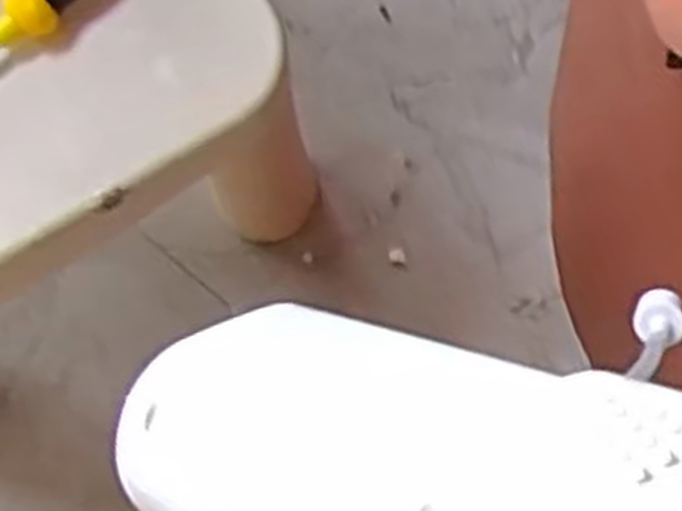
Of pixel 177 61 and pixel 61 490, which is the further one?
pixel 61 490

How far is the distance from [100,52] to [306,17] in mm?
260

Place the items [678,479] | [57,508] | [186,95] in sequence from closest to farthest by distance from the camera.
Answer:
[678,479], [186,95], [57,508]

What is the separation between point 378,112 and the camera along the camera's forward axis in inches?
25.50

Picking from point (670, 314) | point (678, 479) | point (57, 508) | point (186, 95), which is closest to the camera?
point (678, 479)

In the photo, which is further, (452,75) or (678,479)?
(452,75)

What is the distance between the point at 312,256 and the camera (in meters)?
0.644

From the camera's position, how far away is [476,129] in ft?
2.139

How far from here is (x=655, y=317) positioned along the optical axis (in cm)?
35.5

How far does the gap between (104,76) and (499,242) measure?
0.294 metres

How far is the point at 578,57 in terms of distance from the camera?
59.2 cm

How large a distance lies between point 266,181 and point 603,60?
186mm

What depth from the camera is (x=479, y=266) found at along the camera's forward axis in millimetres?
646

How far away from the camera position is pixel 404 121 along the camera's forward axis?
648 mm

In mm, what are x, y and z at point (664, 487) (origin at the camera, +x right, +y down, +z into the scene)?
(46, 33, 172)

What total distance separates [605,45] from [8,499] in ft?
1.249

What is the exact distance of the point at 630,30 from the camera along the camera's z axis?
1.928ft

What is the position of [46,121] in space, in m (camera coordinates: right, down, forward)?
(-0.102, -0.047, 0.409)

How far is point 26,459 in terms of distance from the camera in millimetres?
630

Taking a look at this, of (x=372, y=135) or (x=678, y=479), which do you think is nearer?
(x=678, y=479)

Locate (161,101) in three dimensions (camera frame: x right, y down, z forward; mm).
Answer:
(-63, -54, 416)

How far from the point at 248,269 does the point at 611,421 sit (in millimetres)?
464

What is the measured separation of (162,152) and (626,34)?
0.914 feet
